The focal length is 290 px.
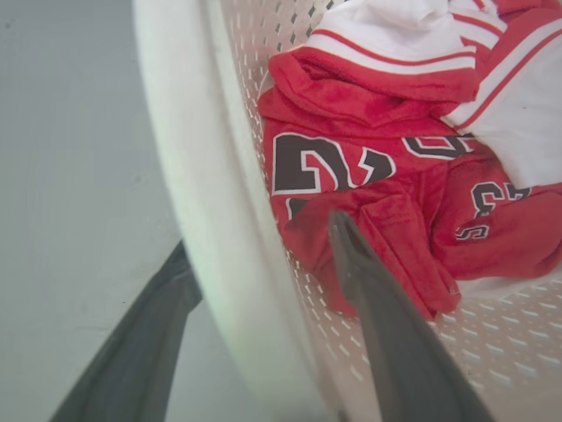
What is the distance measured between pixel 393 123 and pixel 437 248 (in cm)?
9.1

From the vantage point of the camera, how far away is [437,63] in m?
0.174

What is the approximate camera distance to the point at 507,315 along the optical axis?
0.597 ft

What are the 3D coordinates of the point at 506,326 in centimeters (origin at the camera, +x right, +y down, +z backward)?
(13.8, 7.1, -17.4)

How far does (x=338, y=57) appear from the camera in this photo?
0.170 metres

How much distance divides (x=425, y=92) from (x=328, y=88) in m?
0.060

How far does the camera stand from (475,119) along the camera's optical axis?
186mm

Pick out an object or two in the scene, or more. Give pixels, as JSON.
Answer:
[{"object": "handle", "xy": [187, 147]}]

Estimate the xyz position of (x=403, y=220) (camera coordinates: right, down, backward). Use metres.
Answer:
(0.079, 0.006, -0.189)

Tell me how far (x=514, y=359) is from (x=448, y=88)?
16.0cm

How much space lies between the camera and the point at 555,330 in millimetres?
163

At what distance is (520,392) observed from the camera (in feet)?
0.452

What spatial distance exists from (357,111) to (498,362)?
0.532 feet

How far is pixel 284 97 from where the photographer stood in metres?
0.179

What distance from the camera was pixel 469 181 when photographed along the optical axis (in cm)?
19.9
